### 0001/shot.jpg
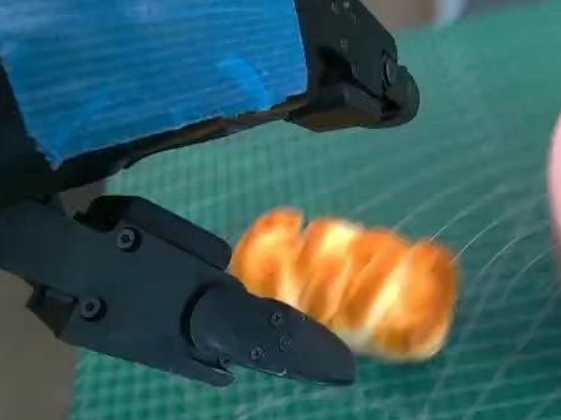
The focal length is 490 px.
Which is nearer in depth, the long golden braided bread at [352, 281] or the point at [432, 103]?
the long golden braided bread at [352, 281]
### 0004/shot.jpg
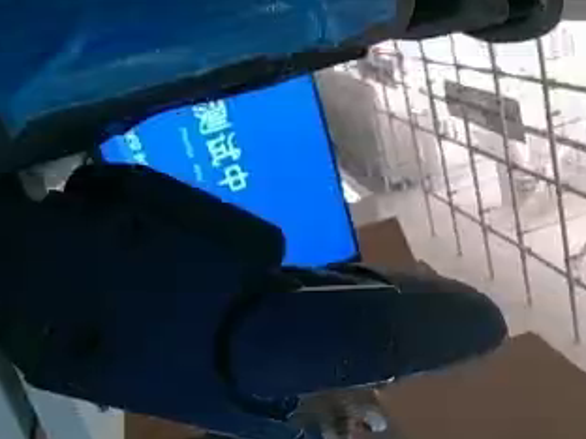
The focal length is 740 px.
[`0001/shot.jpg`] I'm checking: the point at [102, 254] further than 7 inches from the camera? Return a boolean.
false
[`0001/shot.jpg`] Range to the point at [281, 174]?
13 inches
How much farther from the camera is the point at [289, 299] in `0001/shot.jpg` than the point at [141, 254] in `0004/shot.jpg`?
6 inches
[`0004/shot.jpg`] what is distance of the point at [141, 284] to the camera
4 inches
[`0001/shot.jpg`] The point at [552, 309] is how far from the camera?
9 inches
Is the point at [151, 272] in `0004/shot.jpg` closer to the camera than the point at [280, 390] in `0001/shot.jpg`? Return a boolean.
true
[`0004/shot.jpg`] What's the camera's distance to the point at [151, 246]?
4 inches
